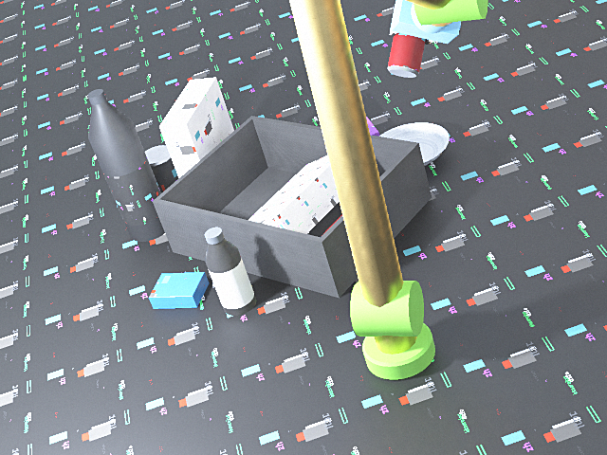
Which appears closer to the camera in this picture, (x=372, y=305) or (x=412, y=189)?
(x=372, y=305)

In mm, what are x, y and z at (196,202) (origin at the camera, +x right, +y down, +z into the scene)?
(-204, -48, 2189)

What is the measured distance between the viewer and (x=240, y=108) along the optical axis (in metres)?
2.581

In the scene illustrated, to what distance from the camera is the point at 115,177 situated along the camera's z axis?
2.151m

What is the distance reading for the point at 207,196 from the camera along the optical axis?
2.209 m

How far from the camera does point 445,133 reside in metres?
2.217

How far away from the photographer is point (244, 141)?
2263 millimetres

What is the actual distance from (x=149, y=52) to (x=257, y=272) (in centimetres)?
111.1

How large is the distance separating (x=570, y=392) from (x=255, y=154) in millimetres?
908

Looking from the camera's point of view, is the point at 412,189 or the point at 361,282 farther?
the point at 412,189

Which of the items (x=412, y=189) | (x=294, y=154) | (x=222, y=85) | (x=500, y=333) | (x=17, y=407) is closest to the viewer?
(x=500, y=333)

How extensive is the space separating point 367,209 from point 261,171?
744 millimetres

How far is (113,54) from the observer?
3.013 metres

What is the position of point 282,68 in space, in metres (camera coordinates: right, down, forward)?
(-0.050, -0.373, 2.689)

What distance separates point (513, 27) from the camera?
2556mm

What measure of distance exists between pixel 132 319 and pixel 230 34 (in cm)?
110.9

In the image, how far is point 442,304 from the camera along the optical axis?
72.84 inches
